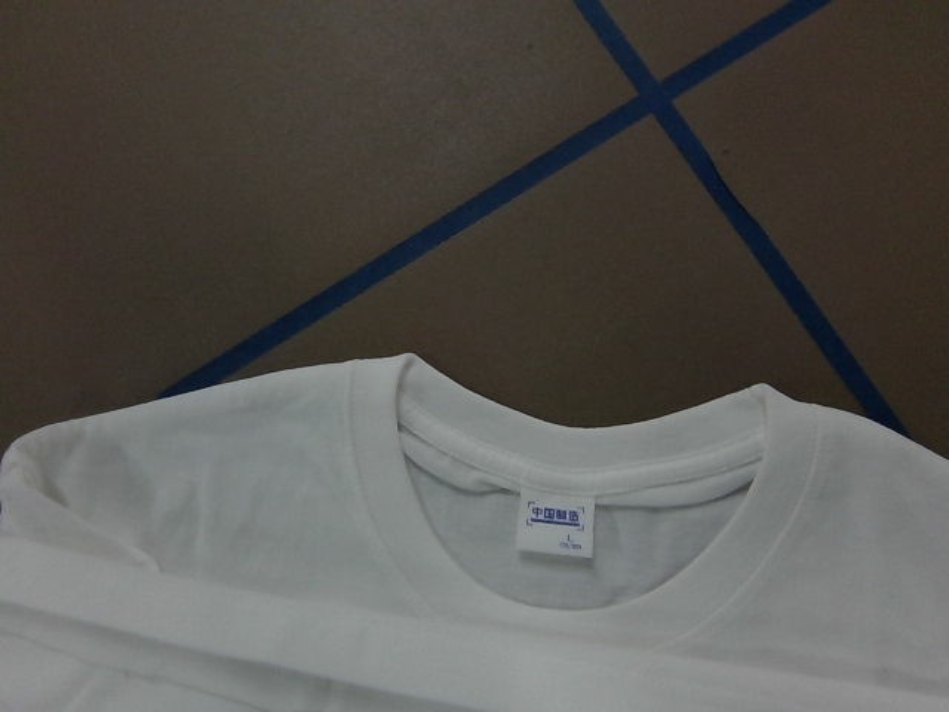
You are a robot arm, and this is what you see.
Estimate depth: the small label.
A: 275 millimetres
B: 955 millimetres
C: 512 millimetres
A
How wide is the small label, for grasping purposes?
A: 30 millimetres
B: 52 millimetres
A
